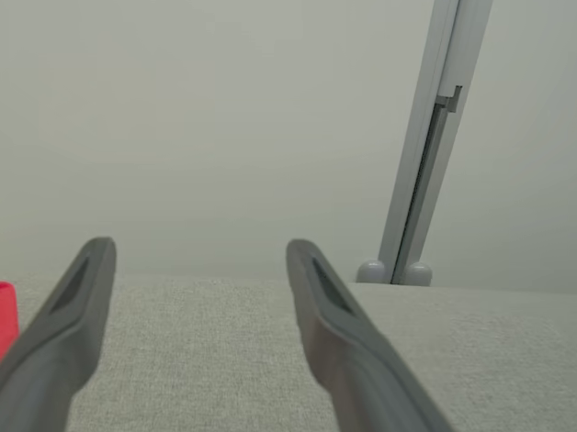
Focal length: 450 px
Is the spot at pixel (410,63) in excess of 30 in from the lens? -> No
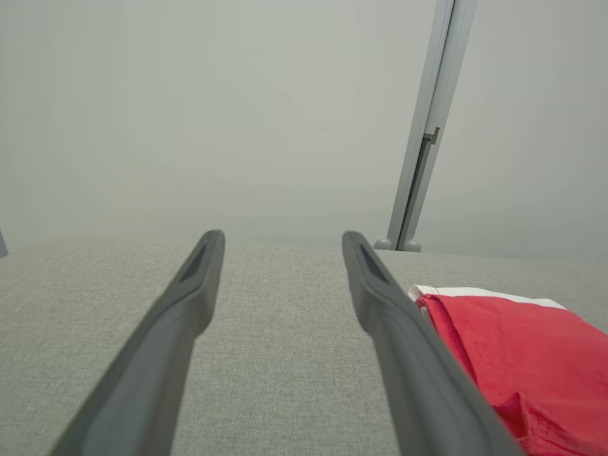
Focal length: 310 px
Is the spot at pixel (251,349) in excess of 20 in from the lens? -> No
